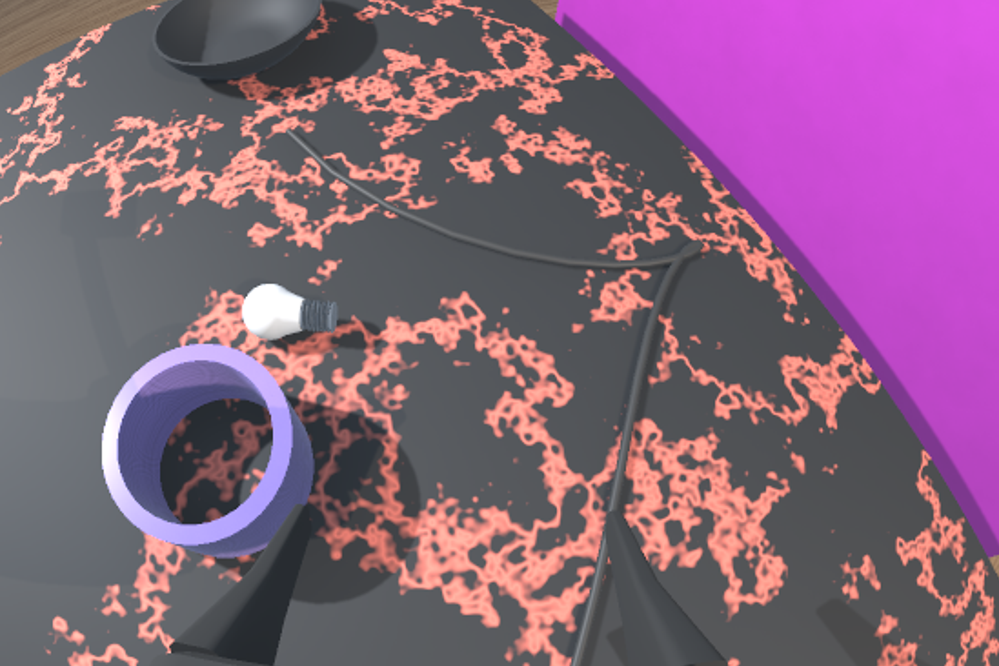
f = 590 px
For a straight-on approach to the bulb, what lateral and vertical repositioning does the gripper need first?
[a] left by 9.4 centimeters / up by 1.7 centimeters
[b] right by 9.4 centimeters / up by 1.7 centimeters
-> a
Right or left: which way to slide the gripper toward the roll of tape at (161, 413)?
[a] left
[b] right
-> a
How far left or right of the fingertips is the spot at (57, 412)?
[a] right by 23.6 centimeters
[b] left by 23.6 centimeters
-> b
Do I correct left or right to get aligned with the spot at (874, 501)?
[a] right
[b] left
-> a
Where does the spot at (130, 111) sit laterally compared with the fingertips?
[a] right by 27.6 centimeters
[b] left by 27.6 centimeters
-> b
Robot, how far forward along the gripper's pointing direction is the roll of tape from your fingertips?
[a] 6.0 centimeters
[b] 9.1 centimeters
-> b
